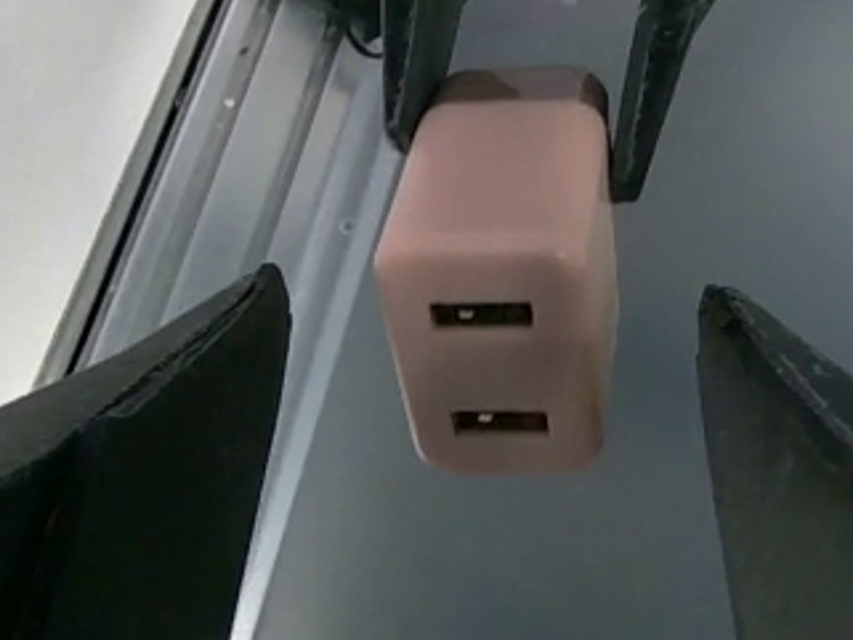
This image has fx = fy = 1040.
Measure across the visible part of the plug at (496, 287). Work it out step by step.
Physical size ≈ 5.5 cm
Edge pixels: (488, 72), (504, 470)
Apparent size = √((504 - 488)² + (470 - 72)²) = 398 px
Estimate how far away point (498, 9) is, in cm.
49.3
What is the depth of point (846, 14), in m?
0.639
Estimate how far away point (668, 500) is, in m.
0.486
